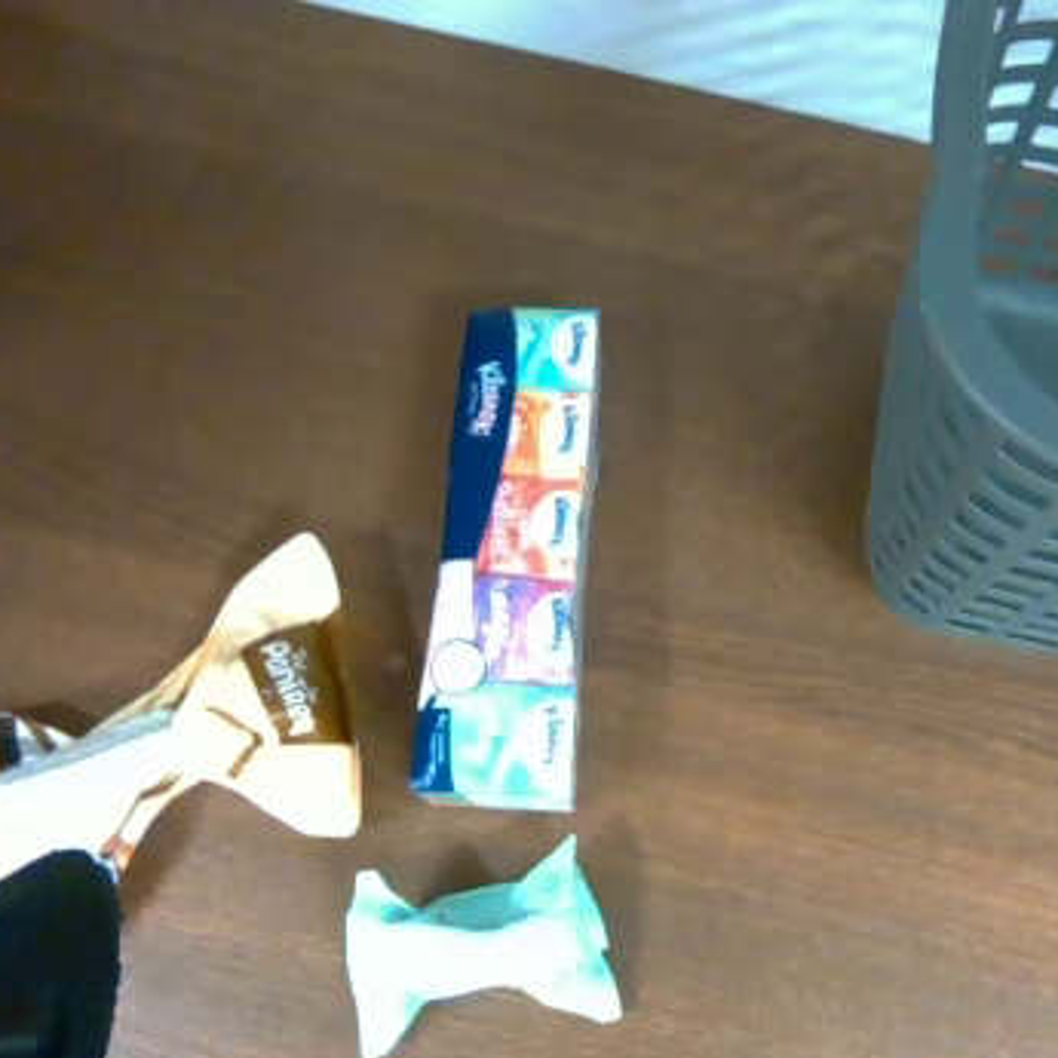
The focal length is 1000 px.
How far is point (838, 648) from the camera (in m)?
0.549
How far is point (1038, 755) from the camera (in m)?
0.534
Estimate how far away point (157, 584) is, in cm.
53.4
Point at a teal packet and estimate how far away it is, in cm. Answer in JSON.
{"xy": [507, 936], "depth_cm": 43.3}
